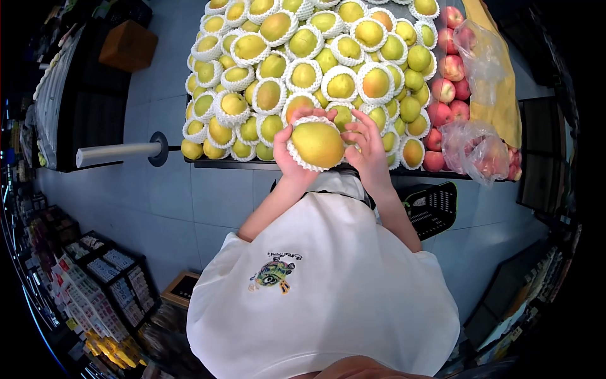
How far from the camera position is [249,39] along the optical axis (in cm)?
35.0

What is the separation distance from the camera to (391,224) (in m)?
0.353

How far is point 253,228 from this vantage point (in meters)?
0.397

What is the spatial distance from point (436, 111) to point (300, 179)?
463 mm

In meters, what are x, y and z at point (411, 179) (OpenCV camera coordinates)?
(0.956, 0.007, 1.366)

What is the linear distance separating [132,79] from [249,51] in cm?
222.4

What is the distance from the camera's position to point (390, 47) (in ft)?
1.128

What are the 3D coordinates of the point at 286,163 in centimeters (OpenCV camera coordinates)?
(-1.1, -2.4, 33.1)

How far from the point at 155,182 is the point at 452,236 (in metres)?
2.695

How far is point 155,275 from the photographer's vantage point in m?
1.731

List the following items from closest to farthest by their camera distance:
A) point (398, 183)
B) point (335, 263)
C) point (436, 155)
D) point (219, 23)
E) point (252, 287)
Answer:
point (252, 287) → point (335, 263) → point (219, 23) → point (436, 155) → point (398, 183)

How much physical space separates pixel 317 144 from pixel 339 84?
198 millimetres

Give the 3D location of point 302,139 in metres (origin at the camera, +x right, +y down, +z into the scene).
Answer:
(0.013, -0.059, 0.289)

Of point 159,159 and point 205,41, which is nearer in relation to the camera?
point 205,41

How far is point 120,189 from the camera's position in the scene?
1.616 m

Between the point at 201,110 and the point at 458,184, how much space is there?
1.551m

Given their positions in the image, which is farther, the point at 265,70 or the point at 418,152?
the point at 418,152

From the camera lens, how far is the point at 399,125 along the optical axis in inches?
18.17

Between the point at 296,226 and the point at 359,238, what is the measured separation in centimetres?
11.5

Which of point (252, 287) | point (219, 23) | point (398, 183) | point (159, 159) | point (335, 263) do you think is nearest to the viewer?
point (252, 287)

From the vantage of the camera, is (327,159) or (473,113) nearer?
(327,159)

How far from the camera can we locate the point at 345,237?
31.9cm

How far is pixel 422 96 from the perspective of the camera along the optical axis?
427 millimetres
